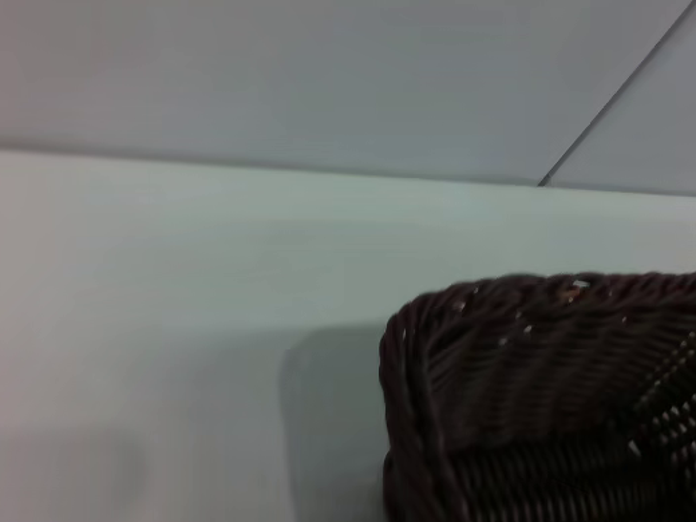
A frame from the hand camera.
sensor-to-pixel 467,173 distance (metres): 0.552
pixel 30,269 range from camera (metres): 0.421
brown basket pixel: 573,416
